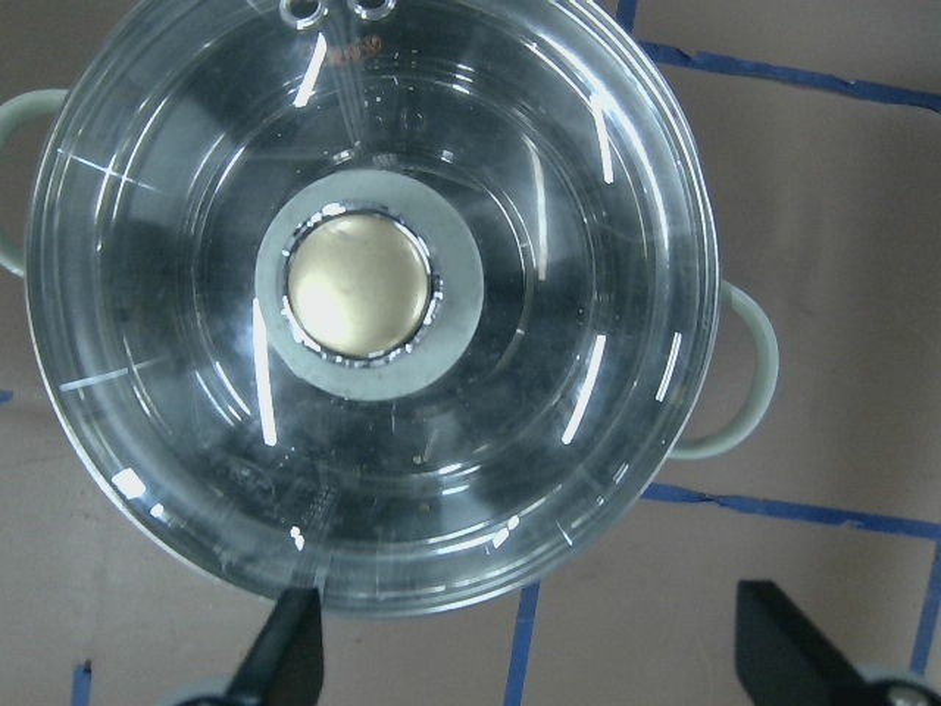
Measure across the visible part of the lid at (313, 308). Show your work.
Actual size ≈ 23.9 cm
Edge pixels: (30, 308), (715, 308)
Size in the image = 715 - 30 = 685 px
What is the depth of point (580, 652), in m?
0.392
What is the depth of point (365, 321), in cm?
18.0
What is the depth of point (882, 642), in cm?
39.9
